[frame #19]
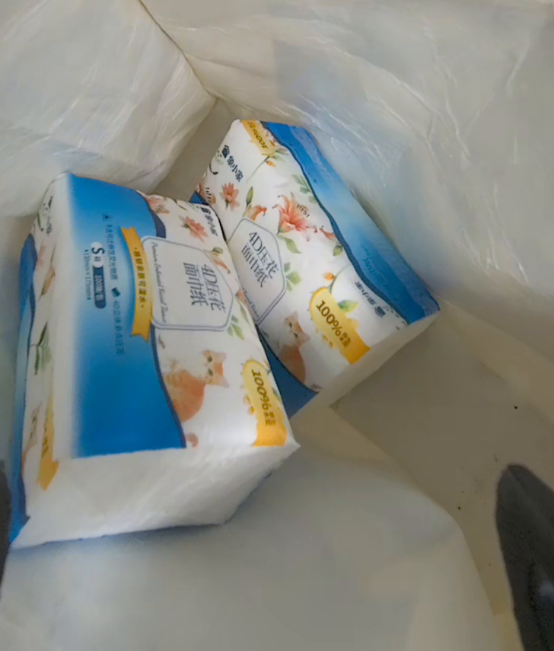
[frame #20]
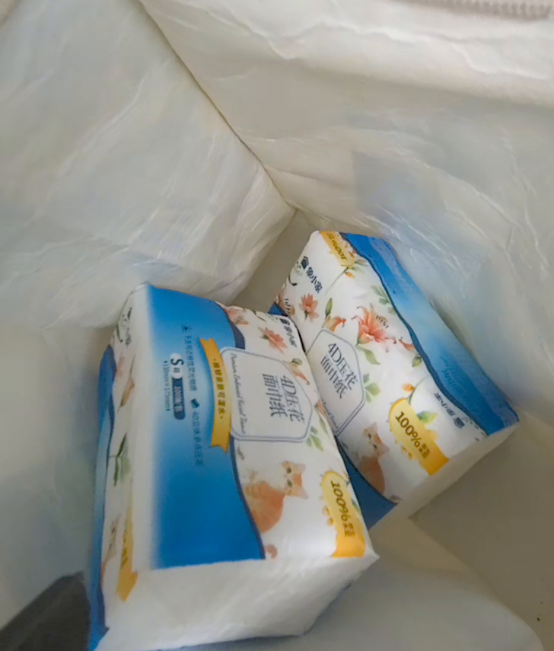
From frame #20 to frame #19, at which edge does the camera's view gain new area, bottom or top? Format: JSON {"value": "bottom"}
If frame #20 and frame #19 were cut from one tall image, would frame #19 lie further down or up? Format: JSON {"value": "down"}
